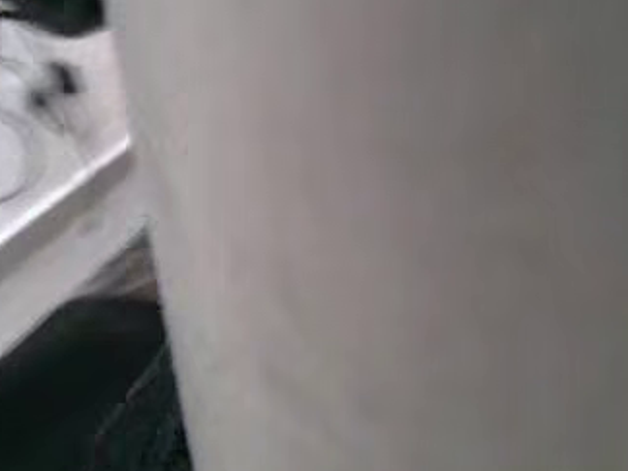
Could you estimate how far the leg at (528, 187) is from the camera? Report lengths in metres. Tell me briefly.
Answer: In camera coordinates, the leg at (528, 187) has a depth of 0.047 m.
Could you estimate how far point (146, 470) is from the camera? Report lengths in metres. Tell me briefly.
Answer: In camera coordinates, point (146, 470) has a depth of 0.068 m.
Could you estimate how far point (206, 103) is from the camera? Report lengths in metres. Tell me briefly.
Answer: In camera coordinates, point (206, 103) has a depth of 0.053 m.
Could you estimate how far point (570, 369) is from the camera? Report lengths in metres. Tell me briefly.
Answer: In camera coordinates, point (570, 369) has a depth of 0.052 m.
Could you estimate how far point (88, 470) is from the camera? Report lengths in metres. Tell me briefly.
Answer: In camera coordinates, point (88, 470) has a depth of 0.069 m.
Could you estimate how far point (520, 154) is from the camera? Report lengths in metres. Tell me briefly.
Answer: In camera coordinates, point (520, 154) has a depth of 0.046 m.
